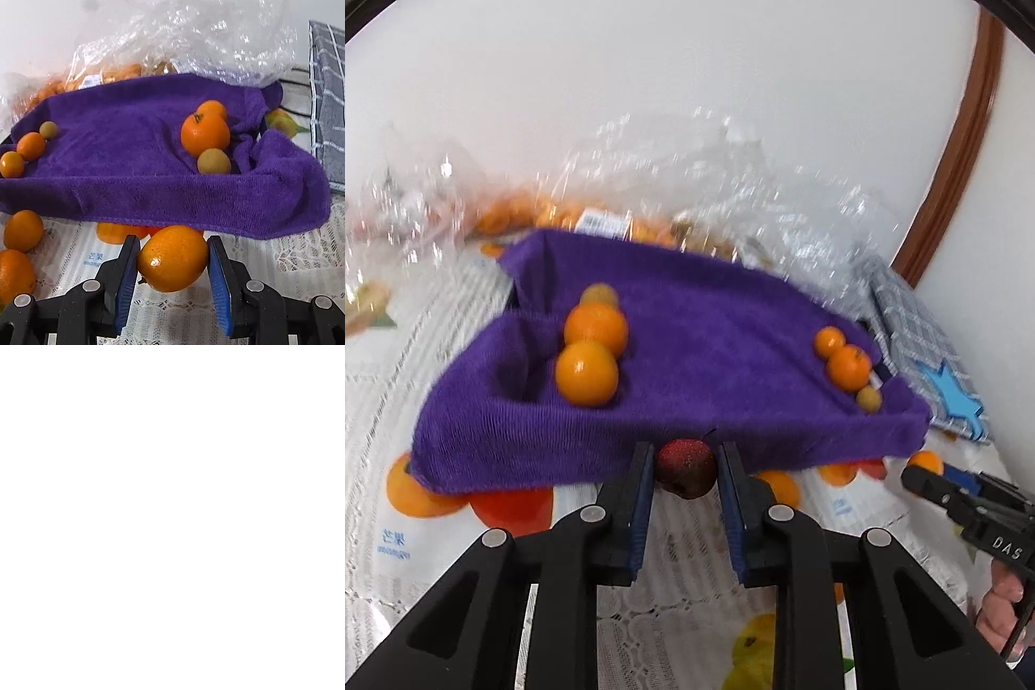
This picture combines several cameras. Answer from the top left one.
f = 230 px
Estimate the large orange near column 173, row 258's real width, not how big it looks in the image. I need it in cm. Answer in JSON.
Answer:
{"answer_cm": 3.6}
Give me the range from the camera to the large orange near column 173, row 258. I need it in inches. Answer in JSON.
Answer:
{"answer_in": 4.0}
